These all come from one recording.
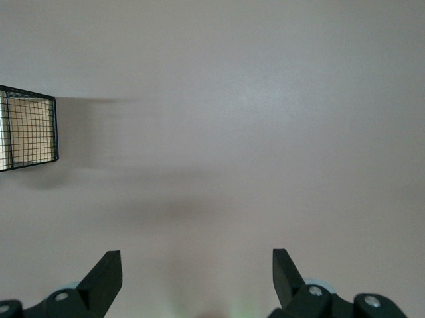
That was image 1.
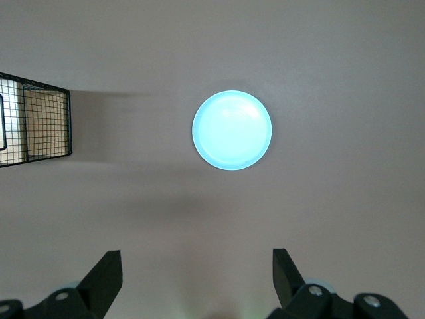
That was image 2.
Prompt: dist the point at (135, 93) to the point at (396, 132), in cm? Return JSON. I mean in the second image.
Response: {"result_cm": 63}

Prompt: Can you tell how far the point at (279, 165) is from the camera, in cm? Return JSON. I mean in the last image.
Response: {"result_cm": 62}

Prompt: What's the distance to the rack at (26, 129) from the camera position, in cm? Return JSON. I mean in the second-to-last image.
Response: {"result_cm": 59}

